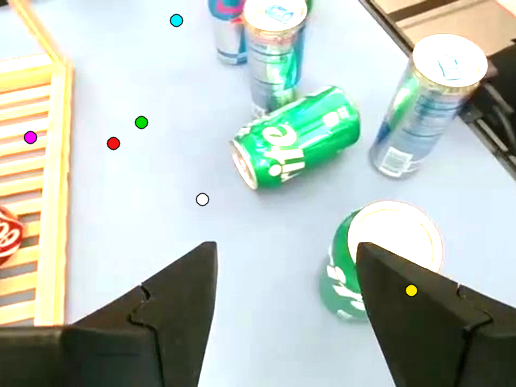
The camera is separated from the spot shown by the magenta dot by 40.7 cm.
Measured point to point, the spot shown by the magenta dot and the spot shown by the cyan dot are 25.4 cm apart.
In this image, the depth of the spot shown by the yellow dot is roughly 7.5 cm.
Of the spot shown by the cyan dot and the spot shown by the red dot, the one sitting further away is the spot shown by the cyan dot.
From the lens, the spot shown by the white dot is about 36.5 cm away.
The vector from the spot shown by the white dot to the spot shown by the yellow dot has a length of 30.5 cm.
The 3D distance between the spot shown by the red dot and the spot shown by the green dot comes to 4.2 cm.
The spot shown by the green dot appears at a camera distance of 41.7 cm.
